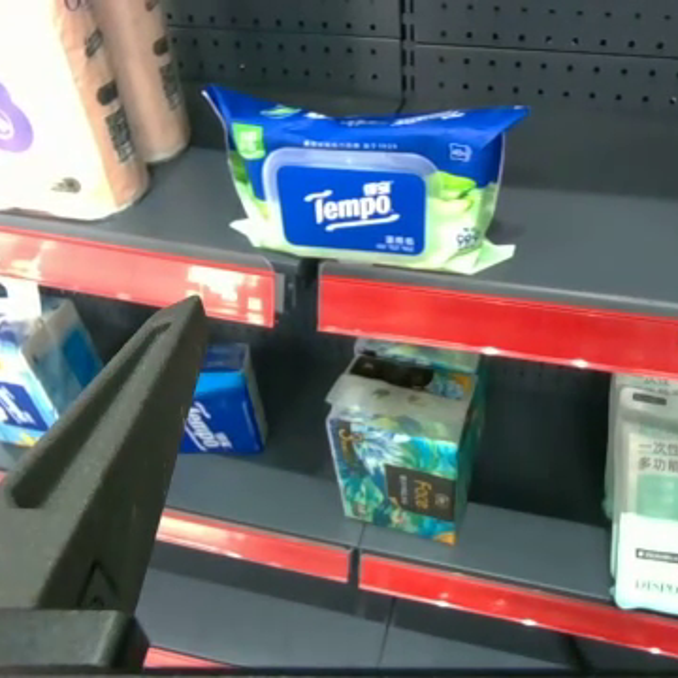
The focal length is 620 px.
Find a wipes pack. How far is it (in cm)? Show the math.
Location: (368, 189)
Endpoints: (232, 171), (497, 189)
Size in pixels = sqrt((497 - 232)^2 + (189 - 171)^2) = 266 px
Real size ≈ 17.1 cm
Distance from the camera = focal length * real size / size in pixels = 620 * 17.1 / 266 = 39.9 cm
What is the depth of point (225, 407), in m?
0.748
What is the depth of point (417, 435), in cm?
58.2
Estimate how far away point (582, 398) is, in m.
0.860
